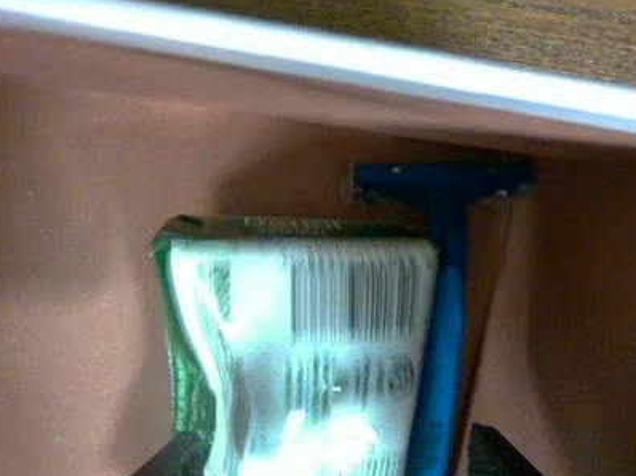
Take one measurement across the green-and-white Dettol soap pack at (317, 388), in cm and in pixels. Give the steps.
True size ≈ 5.1 cm
Edges: (173, 386), (416, 391)
Apparent size = √((416 - 173)² + (391 - 386)²) = 243 px
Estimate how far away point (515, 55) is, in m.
0.123
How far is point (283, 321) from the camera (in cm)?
9.9
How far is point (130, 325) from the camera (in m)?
0.128
